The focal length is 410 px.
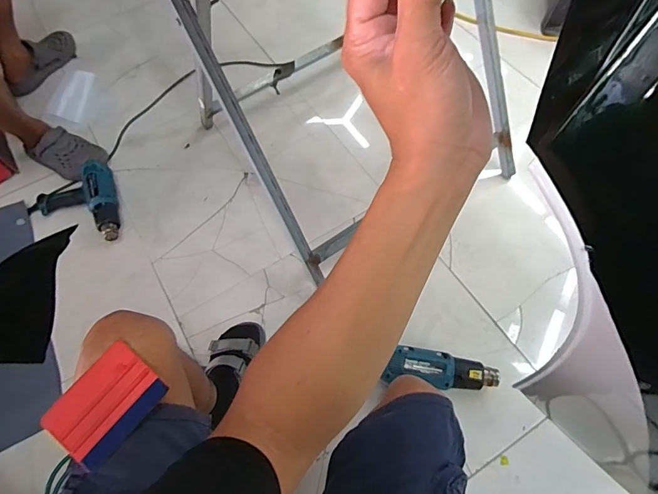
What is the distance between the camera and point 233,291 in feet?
3.233

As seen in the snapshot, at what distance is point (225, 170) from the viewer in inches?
45.35

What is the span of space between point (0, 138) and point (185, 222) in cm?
60.6

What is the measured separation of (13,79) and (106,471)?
143.7cm

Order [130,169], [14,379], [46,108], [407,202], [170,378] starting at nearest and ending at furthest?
[407,202] < [170,378] < [14,379] < [130,169] < [46,108]

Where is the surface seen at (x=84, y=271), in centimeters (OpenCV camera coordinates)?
(-59.6, 6.0, 100.5)

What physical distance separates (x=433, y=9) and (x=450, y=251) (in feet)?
2.819

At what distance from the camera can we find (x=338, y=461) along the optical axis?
58.9cm

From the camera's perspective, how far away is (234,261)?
39.98 inches

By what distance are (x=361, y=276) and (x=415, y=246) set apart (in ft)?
0.121

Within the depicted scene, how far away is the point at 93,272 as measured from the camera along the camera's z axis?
1.002 metres

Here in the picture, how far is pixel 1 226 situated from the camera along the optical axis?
1060 millimetres

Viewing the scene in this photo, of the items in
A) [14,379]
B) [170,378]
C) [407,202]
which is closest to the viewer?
[407,202]

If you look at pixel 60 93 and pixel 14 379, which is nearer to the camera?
pixel 14 379

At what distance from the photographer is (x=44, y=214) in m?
1.093

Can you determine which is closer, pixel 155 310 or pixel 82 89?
pixel 155 310

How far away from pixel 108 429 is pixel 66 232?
0.861 meters

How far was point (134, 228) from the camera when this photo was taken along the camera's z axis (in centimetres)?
106.9

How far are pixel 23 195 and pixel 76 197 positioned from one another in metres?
0.187

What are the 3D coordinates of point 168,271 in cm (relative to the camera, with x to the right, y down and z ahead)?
(-39.5, 6.1, 101.3)

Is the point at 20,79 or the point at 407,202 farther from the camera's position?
the point at 20,79

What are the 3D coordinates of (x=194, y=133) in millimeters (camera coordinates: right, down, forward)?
(-403, -339, 1238)

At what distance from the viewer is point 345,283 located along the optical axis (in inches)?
9.95
